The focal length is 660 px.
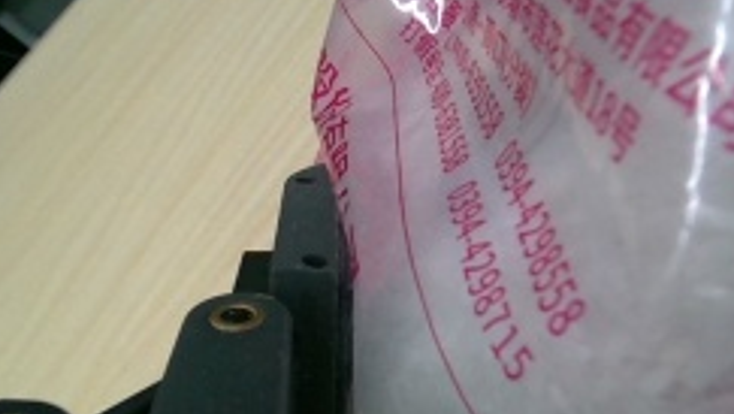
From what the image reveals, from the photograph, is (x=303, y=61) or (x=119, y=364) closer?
(x=119, y=364)

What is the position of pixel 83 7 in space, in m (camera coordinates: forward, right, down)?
(0.443, -0.194, -0.136)

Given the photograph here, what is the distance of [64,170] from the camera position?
0.330 m

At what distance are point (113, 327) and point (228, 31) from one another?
0.496 ft

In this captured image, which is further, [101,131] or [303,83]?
[101,131]

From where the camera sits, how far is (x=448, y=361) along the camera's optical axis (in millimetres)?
69

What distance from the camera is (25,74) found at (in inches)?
17.19

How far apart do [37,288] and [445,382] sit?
0.265 metres

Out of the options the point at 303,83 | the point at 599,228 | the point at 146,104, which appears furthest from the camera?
the point at 146,104

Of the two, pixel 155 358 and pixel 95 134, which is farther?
pixel 95 134

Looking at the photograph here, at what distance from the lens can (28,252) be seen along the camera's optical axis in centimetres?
30.5

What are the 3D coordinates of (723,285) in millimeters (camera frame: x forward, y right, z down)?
(50, 27, 6)

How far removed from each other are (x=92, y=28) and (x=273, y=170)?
0.245 m

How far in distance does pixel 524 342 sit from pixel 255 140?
0.206m

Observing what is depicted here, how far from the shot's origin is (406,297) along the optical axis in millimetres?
78

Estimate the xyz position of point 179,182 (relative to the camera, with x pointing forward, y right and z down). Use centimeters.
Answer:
(26.8, -7.7, -1.0)

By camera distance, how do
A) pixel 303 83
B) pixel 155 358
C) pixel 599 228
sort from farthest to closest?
1. pixel 303 83
2. pixel 155 358
3. pixel 599 228

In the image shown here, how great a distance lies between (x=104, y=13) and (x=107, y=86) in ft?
0.284

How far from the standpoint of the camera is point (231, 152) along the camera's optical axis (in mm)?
260

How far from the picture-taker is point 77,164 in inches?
12.83

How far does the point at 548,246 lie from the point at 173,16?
0.338 metres

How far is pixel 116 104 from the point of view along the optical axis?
339 mm

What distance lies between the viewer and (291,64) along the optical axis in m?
0.270
